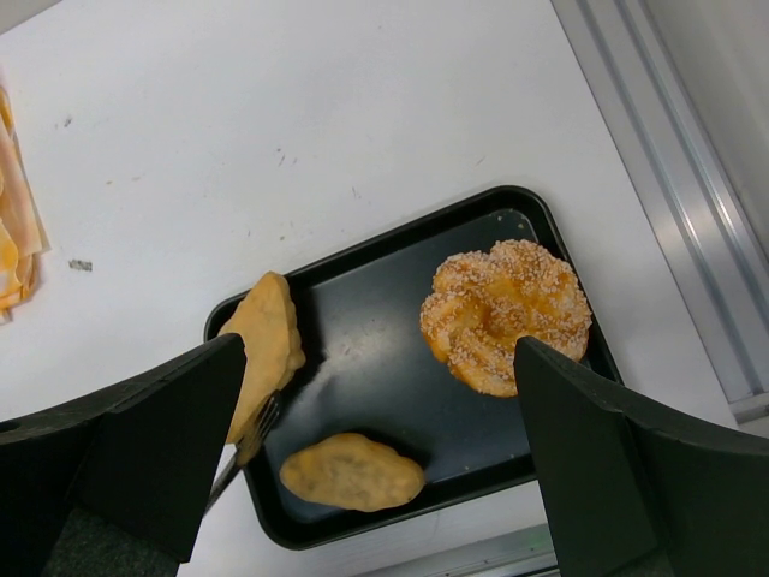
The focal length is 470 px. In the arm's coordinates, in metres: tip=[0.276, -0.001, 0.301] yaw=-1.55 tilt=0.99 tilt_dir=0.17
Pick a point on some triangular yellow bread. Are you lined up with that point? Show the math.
Triangular yellow bread: at (262, 337)
Going straight down, the gripper lands at: (452, 338)
Error right in the picture ≈ -0.169 m
Error up in the picture ≈ 0.000 m
Picture right, in the arm's axes = (cos(yaw), sin(yaw)) = (cos(-1.55), sin(-1.55)) = (0.021, -1.000)
Picture up, in the arm's axes = (-sin(yaw), cos(yaw)) = (1.000, 0.021)
Move = error right × picture right + error up × picture up = -0.169 × (0.021, -1.000) + 0.000 × (1.000, 0.021) = (-0.004, 0.169) m
Goal = tip + move = (0.276, -0.001) + (-0.004, 0.169) = (0.272, 0.168) m
Distance to move = √((-0.004)² + 0.169²) = 0.169 m
Lined up (within 0.02 m)? 0.169 ≥ 0.02, so no
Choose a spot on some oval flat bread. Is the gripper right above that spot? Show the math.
Oval flat bread: at (351, 471)
Going straight down, the gripper lands at: (452, 338)
Error right in the picture ≈ -0.091 m
Error up in the picture ≈ -0.113 m
Picture right, in the arm's axes = (cos(yaw), sin(yaw)) = (cos(-1.55), sin(-1.55)) = (0.021, -1.000)
Picture up, in the arm's axes = (-sin(yaw), cos(yaw)) = (1.000, 0.021)
Move = error right × picture right + error up × picture up = -0.091 × (0.021, -1.000) + (-0.113) × (1.000, 0.021) = (-0.115, 0.089) m
Goal = tip + move = (0.276, -0.001) + (-0.115, 0.089) = (0.161, 0.088) m
Distance to move = √((-0.115)² + 0.089²) = 0.145 m
Lined up (within 0.02 m)? 0.145 ≥ 0.02, so no
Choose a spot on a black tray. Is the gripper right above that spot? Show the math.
Black tray: at (373, 325)
Going straight down, the gripper lands at: (452, 338)
Error right in the picture ≈ -0.083 m
Error up in the picture ≈ 0.011 m
Picture right, in the arm's axes = (cos(yaw), sin(yaw)) = (cos(-1.55), sin(-1.55)) = (0.021, -1.000)
Picture up, in the arm's axes = (-sin(yaw), cos(yaw)) = (1.000, 0.021)
Move = error right × picture right + error up × picture up = -0.083 × (0.021, -1.000) + 0.011 × (1.000, 0.021) = (0.009, 0.083) m
Goal = tip + move = (0.276, -0.001) + (0.009, 0.083) = (0.285, 0.082) m
Distance to move = √(0.009² + 0.083²) = 0.083 m
Lined up (within 0.02 m)? 0.083 ≥ 0.02, so no
